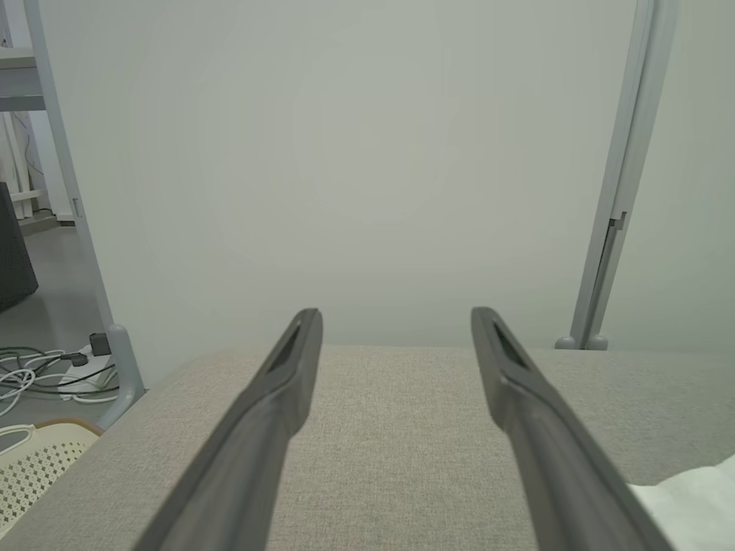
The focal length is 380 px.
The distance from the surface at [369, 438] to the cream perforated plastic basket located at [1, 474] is 736 mm.
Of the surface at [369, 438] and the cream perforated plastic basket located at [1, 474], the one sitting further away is the cream perforated plastic basket located at [1, 474].
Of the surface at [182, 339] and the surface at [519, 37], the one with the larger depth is the surface at [182, 339].
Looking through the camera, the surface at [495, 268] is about 716 mm away.
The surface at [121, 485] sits 298 mm from the camera.
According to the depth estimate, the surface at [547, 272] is 708 mm from the camera.
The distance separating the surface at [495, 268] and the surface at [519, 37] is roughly 391 mm.
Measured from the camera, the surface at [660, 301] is 707 mm away.
